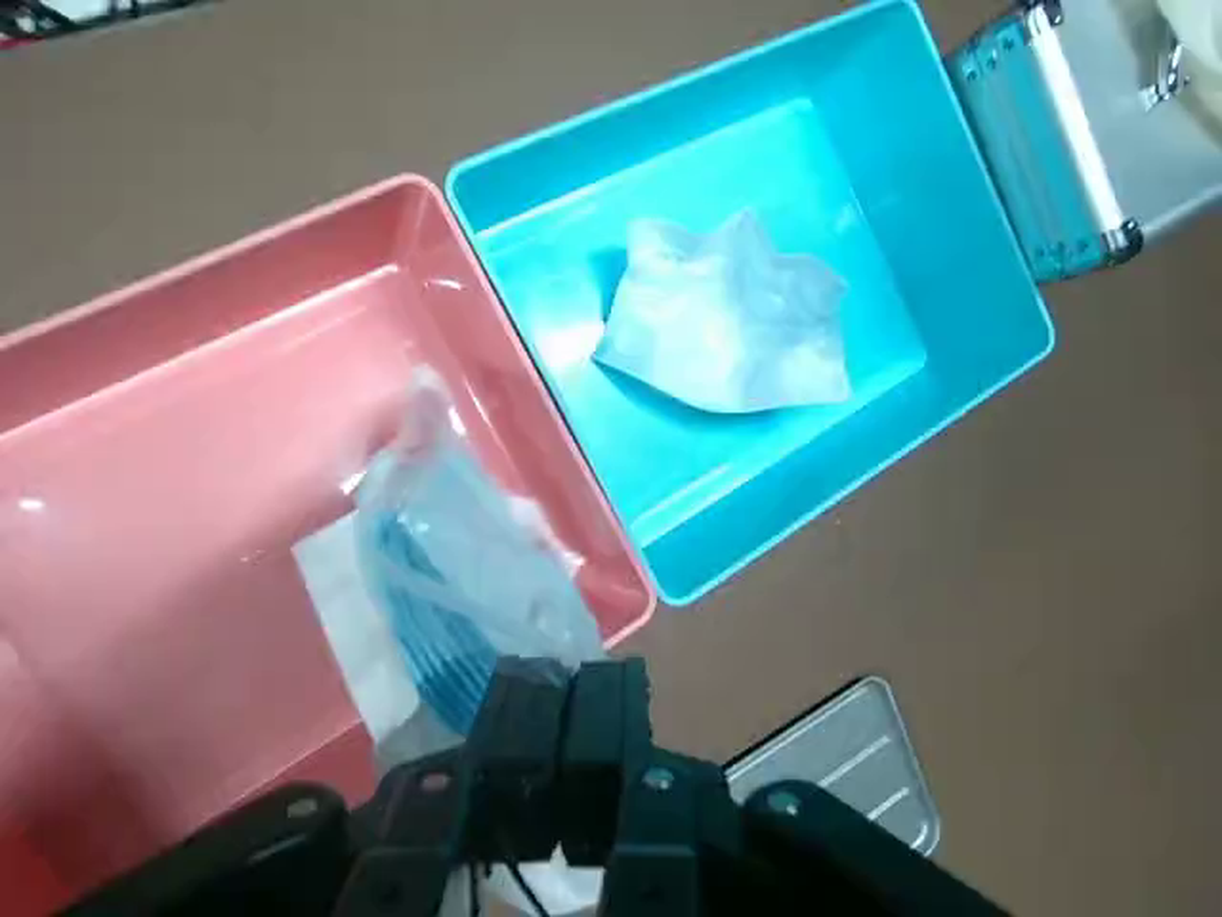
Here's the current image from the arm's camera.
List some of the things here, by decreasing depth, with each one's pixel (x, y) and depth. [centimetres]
gray plastic tray: [856, 746]; 52.9 cm
blue plastic bin: [848, 134]; 52.7 cm
pink plastic bin: [168, 440]; 38.9 cm

